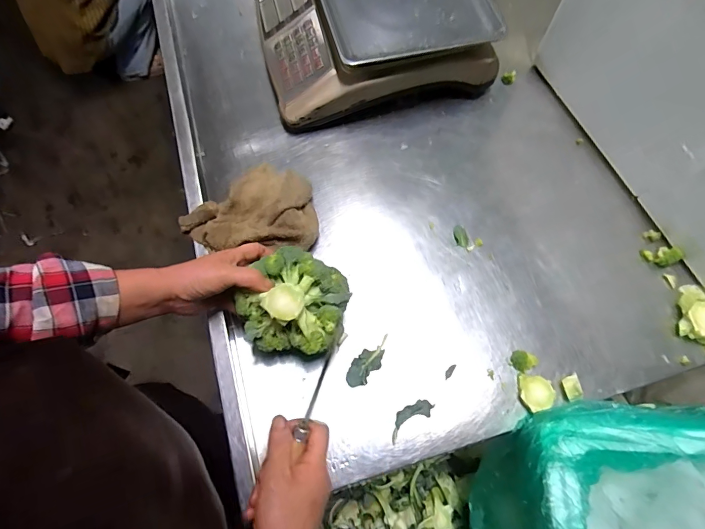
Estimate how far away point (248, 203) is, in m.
0.51
